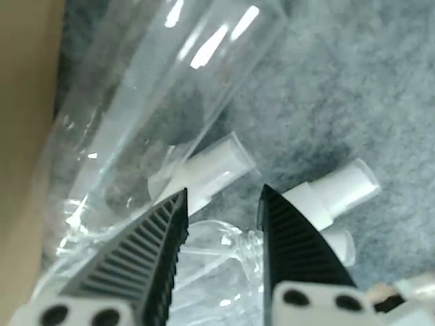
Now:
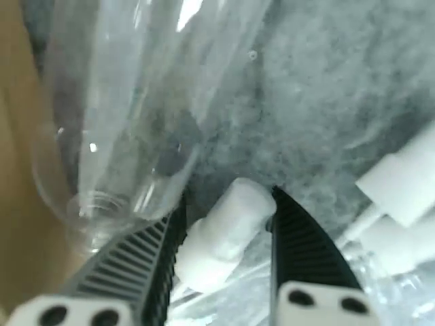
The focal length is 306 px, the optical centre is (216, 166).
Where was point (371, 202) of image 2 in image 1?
hidden
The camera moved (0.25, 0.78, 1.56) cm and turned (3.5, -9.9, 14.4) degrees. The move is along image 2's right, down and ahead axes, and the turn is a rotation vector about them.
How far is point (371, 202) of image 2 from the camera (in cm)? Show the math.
Same point in image 1: hidden, so can't triangulate
Estimated depth ~ 13.1 cm
